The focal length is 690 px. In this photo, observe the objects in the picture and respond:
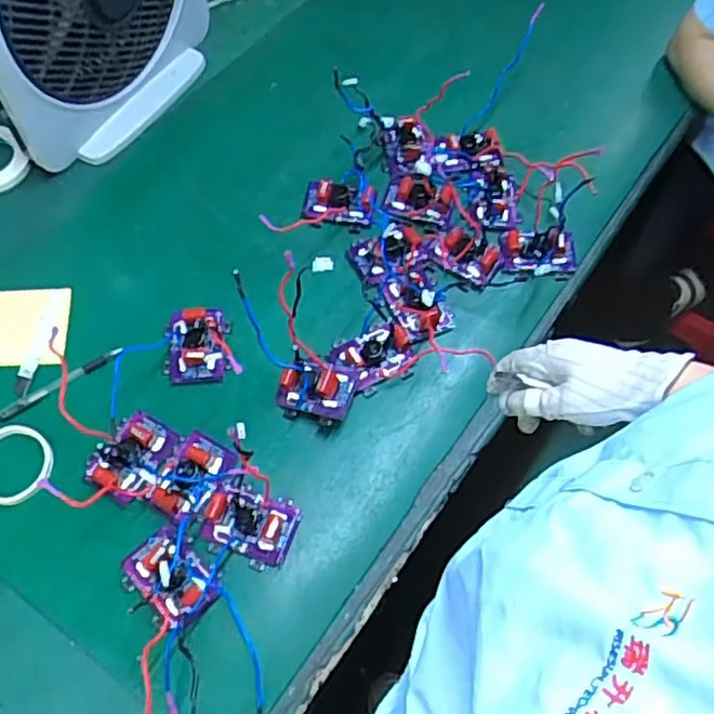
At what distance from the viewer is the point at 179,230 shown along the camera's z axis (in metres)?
0.977

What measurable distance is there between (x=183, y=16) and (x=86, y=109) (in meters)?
0.241

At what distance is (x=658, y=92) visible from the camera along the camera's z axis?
1133 millimetres

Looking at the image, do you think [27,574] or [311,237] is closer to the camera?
[27,574]

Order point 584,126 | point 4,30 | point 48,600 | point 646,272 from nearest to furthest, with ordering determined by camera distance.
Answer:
point 48,600
point 4,30
point 584,126
point 646,272

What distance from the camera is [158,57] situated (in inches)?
41.07

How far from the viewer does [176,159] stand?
1.016m

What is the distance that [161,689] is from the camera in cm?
68.7

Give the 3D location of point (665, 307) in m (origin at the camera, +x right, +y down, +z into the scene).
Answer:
(0.689, -0.110, 1.535)

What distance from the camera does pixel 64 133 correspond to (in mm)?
963

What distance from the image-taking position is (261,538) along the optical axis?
2.455 ft

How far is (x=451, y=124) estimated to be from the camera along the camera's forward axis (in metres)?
1.214

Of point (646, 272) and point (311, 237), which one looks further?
point (646, 272)

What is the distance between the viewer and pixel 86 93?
950 millimetres

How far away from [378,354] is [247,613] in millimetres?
334

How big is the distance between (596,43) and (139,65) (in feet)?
2.428

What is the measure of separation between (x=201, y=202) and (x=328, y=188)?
0.178 metres

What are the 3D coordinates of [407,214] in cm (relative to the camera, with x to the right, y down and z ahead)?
(7.0, -19.9, 96.1)

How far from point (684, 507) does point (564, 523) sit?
5.9cm

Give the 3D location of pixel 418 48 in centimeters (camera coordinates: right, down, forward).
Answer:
(10.3, -52.1, 116.1)

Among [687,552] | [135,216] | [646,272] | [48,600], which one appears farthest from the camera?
[646,272]

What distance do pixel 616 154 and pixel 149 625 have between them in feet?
2.892

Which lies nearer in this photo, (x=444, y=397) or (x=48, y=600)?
(x=48, y=600)
